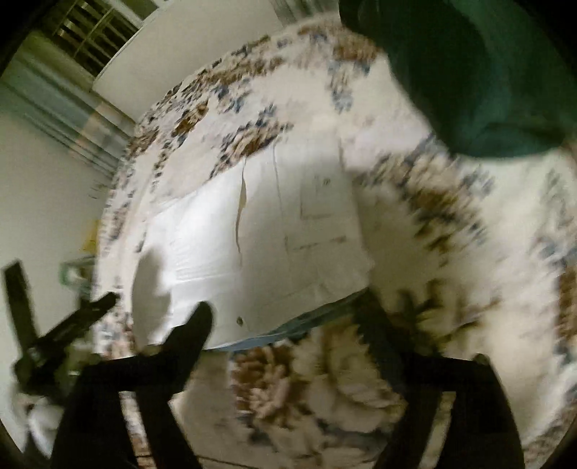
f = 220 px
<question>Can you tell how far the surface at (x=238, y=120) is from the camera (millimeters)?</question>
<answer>467 millimeters</answer>
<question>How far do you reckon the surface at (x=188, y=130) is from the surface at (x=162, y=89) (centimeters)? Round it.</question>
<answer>100 centimeters</answer>
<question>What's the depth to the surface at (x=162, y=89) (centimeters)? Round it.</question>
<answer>104 centimeters</answer>
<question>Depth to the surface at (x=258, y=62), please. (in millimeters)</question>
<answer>551 millimeters</answer>
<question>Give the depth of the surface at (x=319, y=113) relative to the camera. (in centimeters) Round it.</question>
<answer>38 centimeters</answer>
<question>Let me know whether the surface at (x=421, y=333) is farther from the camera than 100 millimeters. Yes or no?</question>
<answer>yes</answer>
